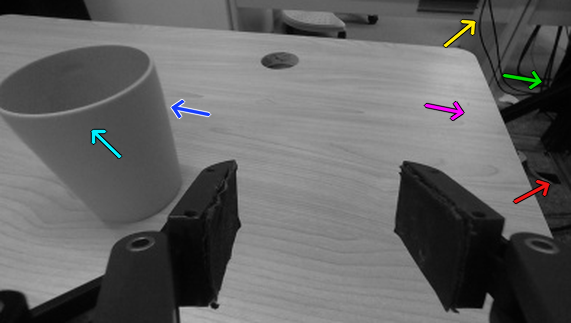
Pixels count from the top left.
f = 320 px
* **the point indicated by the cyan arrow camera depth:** 16.8 centimeters
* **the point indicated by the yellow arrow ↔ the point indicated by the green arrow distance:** 62.0 centimeters
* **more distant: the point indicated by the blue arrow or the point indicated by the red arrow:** the point indicated by the red arrow
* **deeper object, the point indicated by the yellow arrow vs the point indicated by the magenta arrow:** the point indicated by the yellow arrow
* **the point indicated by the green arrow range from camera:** 154.6 centimeters
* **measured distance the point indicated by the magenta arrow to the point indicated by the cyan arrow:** 32.2 centimeters
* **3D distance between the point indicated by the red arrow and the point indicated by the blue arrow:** 136.6 centimeters
